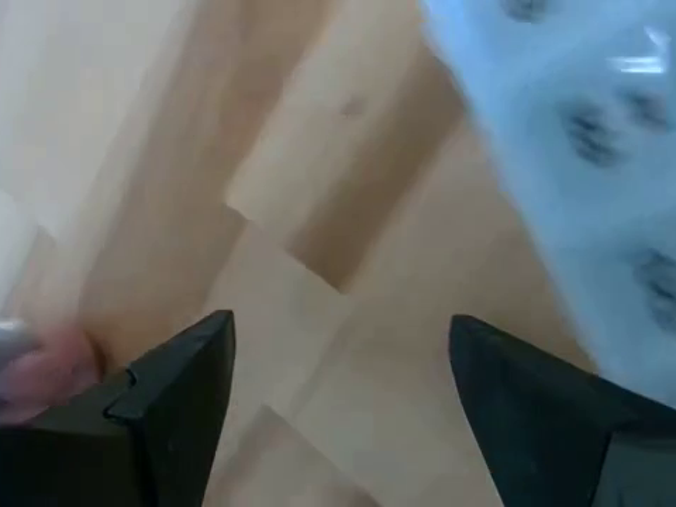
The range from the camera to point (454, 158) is 11.8 cm.
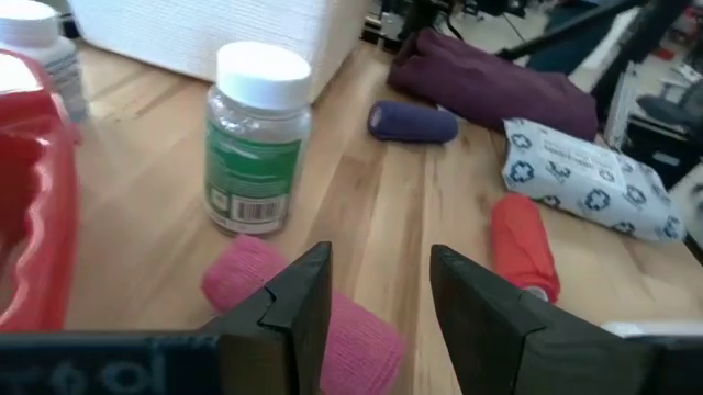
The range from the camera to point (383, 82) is 55.1 cm.
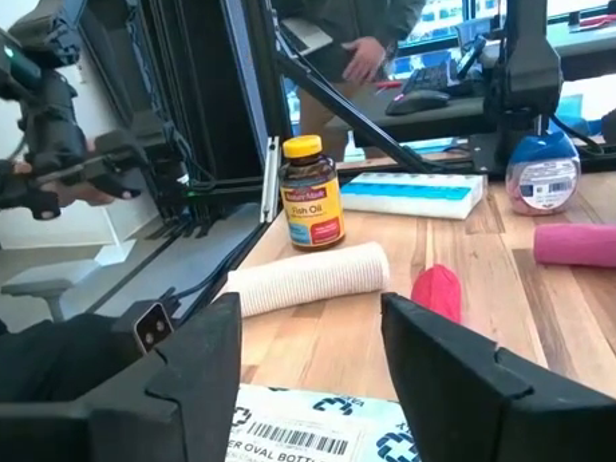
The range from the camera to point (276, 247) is 58.3 cm.
